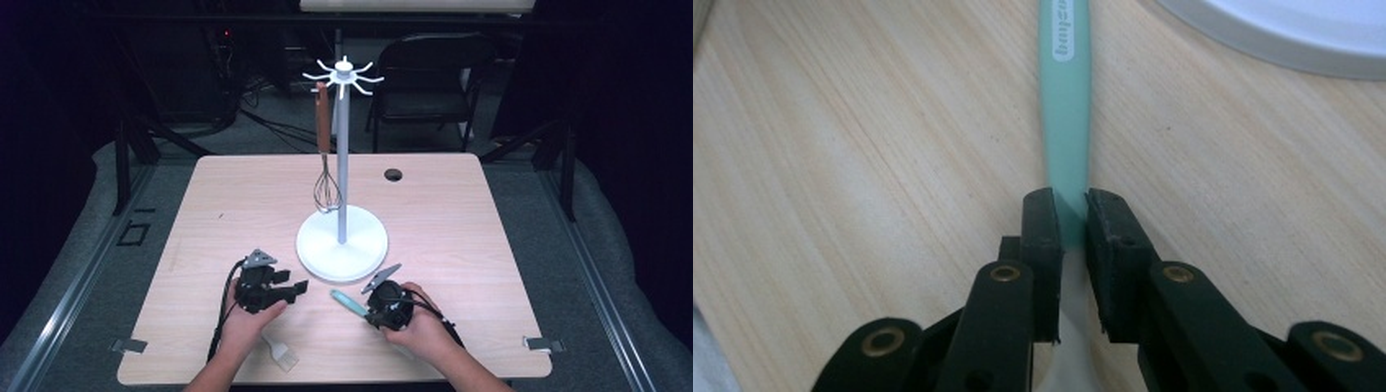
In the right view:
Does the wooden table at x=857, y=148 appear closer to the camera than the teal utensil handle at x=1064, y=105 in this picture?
no
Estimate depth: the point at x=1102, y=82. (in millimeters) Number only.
125
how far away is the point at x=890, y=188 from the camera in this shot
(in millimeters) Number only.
122
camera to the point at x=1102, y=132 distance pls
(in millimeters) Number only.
121
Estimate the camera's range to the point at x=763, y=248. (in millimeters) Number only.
121
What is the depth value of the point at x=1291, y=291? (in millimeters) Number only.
109
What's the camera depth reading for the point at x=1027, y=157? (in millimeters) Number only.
121
